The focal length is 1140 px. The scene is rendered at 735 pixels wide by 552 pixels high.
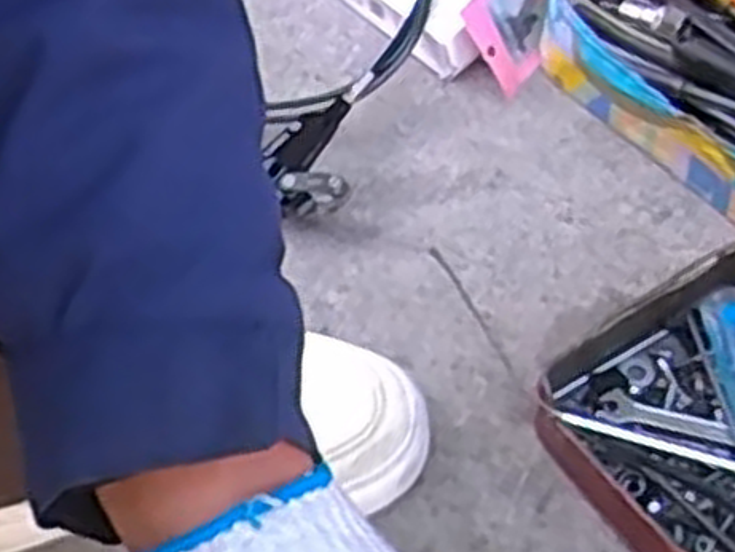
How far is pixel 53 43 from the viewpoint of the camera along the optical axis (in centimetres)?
30.1

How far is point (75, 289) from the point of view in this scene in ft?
0.98

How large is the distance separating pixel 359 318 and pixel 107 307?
1.233 ft

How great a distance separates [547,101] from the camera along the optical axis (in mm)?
738

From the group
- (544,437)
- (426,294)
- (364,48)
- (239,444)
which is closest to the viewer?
(239,444)

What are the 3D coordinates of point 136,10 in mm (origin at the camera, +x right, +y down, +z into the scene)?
(-62, -72, 313)

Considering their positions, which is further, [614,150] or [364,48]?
[364,48]

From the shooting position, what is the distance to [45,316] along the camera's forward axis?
0.990 ft

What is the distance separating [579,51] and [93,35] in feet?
1.47

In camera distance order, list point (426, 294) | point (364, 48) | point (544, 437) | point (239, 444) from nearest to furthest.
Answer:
point (239, 444) → point (544, 437) → point (426, 294) → point (364, 48)

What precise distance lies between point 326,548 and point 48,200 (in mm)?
112

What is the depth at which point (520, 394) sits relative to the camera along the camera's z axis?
62.6cm

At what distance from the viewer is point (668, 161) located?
2.258 feet

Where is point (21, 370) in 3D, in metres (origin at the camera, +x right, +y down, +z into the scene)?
(-0.090, 0.024, 0.310)

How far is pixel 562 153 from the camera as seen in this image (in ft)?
2.33

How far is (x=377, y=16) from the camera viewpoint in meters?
0.77

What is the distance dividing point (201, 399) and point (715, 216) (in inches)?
18.62

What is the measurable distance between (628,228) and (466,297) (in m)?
0.11

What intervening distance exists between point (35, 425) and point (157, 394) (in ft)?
0.12

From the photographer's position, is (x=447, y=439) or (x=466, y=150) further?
(x=466, y=150)

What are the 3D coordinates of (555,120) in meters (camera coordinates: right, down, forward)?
(0.122, -0.101, 0.728)

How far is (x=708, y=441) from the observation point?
57.9cm
